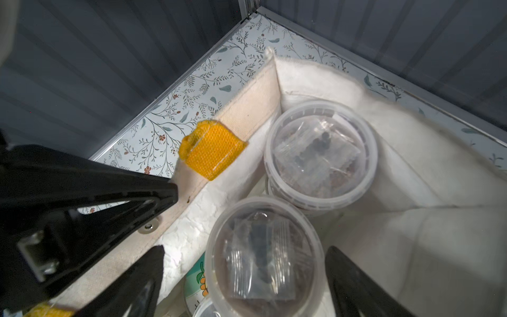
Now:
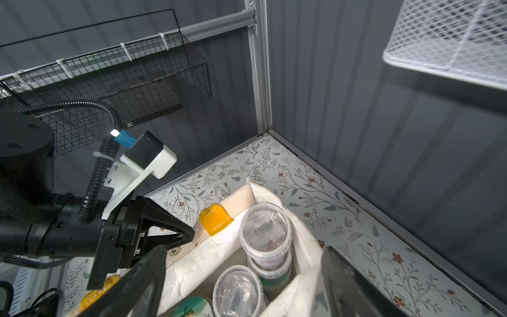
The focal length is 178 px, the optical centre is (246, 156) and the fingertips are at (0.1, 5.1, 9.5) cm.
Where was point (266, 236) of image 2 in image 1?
[322, 164]
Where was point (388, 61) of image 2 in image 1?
out of view
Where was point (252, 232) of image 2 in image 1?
[291, 163]
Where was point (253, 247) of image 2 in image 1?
[303, 191]
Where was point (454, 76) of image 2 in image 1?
out of view
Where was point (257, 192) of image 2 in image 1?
[289, 81]
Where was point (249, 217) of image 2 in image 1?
[279, 135]
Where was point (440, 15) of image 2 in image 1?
out of view
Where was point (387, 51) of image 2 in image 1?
out of view
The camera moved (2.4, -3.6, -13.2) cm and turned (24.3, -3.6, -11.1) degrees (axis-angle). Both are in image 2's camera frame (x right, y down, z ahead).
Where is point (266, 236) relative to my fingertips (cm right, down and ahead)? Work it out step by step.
In image 1: (322, 164)
Lens distortion: small
With the camera's turn undone = (322, 164) rotated by (-24.3, 3.6, 11.1) degrees = (336, 267)
Shift in x = 336 - 266 = 70 px
Pixels from centre = 336 - 246 = 90 px
Depth = (focal length * move right - pixels from centre * move ahead) / shift = (178 * 2.4 - 90 * (-13.2)) / 70 = (427.2 - (-1188)) / 70 = 1615.2 / 70 = 23.1 cm
Right of the camera ≈ 2.6 cm
Down from the camera ≈ 9.7 cm
From the fingertips = (right, down, depth) - fingertips = (2.6, 9.7, 23.1) - (0.1, 5.1, 9.5) = (2.5, 4.6, 13.6) cm
If I closed now, would that point be between the fingertips? no
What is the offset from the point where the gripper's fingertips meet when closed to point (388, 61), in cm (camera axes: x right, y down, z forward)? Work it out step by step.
In image 1: out of view, so can't triangulate
Depth ≈ 21.3 cm
Right of the camera ≈ 17.0 cm
Down from the camera ≈ -10.6 cm
From the fingertips = (right, down, depth) - fingertips = (17.0, -10.6, 21.3) - (0.1, 5.1, 9.5) = (16.9, -15.7, 11.8) cm
If I closed now, would that point be between the fingertips? no
